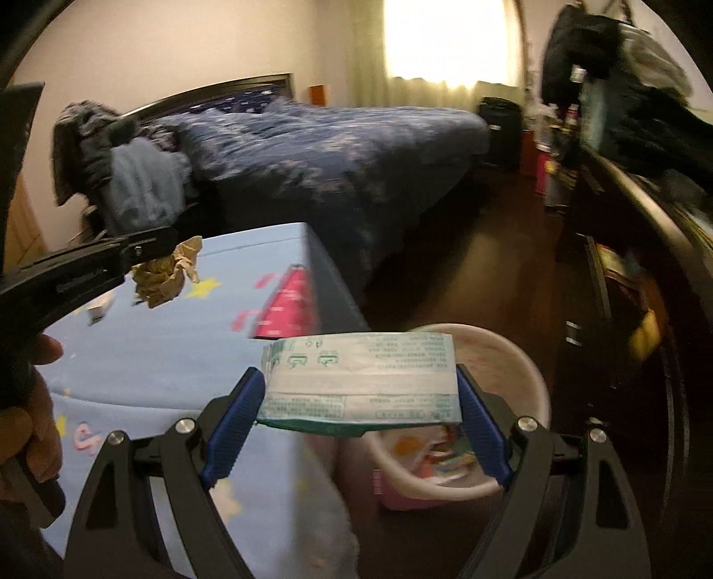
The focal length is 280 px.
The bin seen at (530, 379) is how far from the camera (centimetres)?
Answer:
27.2 cm.
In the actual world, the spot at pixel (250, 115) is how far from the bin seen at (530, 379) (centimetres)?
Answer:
120.2 cm.
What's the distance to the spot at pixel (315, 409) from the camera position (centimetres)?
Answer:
9.5 cm.
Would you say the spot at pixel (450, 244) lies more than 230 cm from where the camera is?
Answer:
No.
